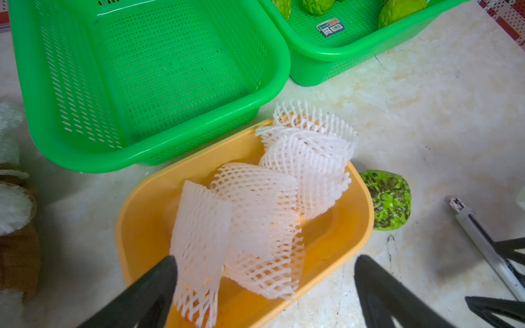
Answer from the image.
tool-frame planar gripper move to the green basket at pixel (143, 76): left 0.202 m / up 0.068 m
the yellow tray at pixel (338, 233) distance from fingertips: 0.163 m
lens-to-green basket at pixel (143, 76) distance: 0.304 m
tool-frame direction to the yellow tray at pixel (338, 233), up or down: down
